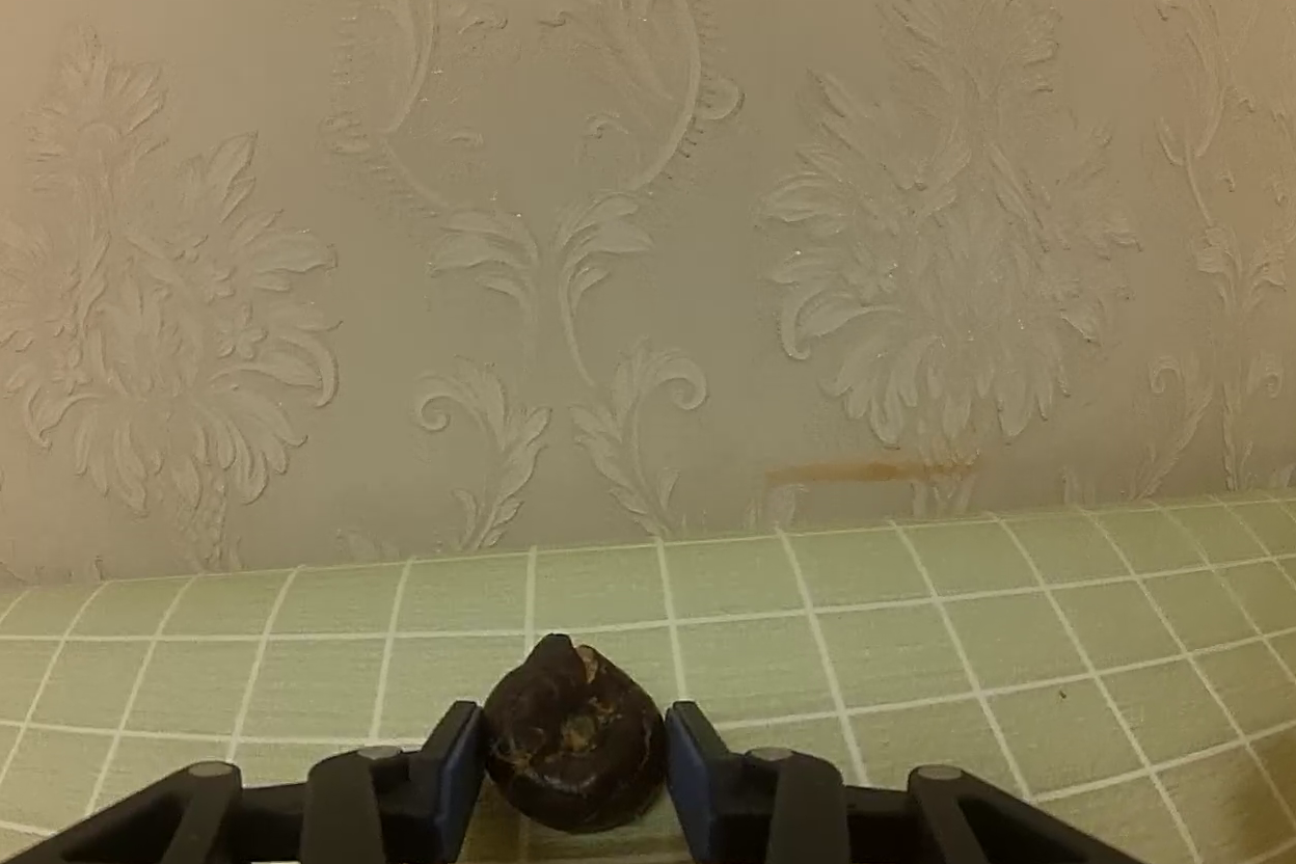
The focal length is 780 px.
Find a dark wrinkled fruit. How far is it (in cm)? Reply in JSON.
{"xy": [576, 741], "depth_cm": 14.3}
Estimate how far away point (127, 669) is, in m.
0.201
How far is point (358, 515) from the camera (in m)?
0.254
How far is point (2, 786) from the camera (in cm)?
16.4
